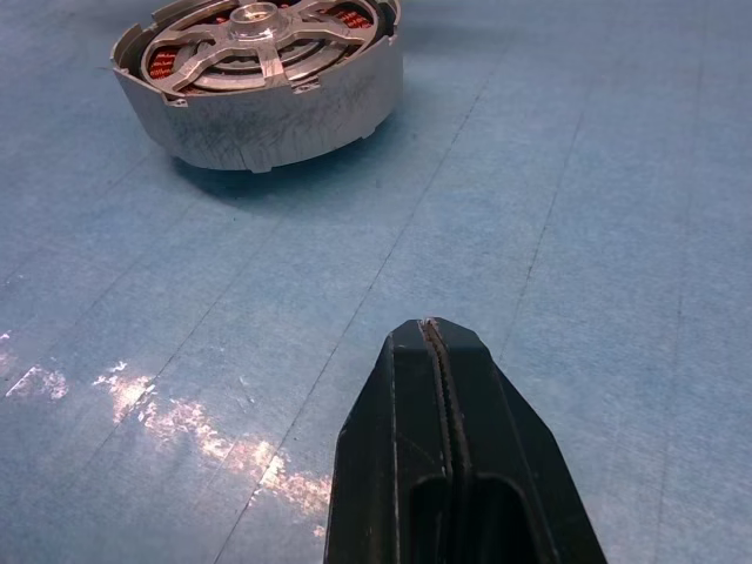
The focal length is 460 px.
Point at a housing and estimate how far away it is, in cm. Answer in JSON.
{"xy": [260, 112], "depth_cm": 13.3}
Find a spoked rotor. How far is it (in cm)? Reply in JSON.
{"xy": [253, 28], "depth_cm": 15.3}
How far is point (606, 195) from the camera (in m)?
0.145
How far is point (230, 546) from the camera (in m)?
0.093
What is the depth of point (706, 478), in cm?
9.6
